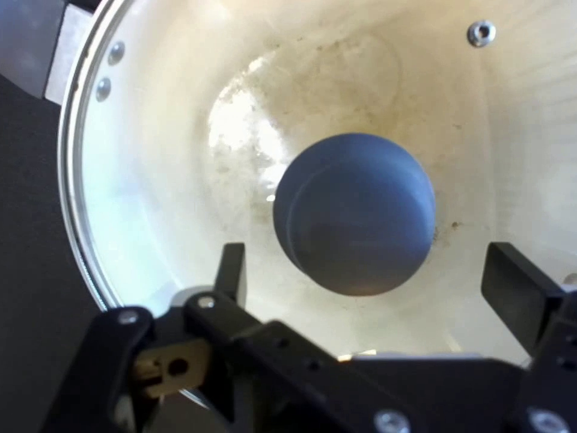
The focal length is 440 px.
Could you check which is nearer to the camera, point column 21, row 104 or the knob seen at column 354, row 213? knob seen at column 354, row 213
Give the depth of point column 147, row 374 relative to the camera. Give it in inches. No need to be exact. 4
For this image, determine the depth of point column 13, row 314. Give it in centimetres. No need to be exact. 32
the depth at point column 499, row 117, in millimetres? 243
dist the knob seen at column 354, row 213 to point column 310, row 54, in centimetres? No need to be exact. 13
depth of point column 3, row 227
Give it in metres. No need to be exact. 0.30
